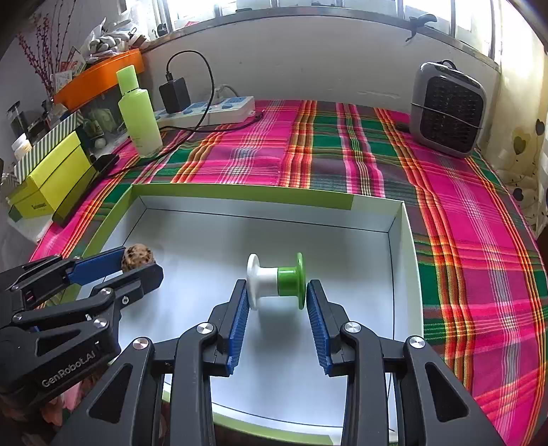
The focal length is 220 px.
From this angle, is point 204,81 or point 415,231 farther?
point 204,81

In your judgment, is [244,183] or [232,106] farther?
[232,106]

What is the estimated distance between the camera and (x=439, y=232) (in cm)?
15.5

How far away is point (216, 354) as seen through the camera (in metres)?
0.067

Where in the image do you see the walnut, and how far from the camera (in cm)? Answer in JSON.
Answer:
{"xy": [138, 256], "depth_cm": 13.7}

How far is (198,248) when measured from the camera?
0.168 m

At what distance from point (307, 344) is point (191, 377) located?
82mm

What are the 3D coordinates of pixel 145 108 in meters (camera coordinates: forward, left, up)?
(0.250, 0.190, 0.172)

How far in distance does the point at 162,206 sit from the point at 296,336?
0.560 feet

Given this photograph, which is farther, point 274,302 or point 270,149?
point 270,149

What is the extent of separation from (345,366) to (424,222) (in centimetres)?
16.2

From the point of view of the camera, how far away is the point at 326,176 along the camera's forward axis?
0.213m

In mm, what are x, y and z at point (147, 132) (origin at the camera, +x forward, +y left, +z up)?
(271, 192, 140)

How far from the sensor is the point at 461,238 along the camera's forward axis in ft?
0.487

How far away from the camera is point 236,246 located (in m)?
0.166

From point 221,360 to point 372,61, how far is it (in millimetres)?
549

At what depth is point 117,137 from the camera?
42.5 cm

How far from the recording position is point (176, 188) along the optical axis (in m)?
0.176
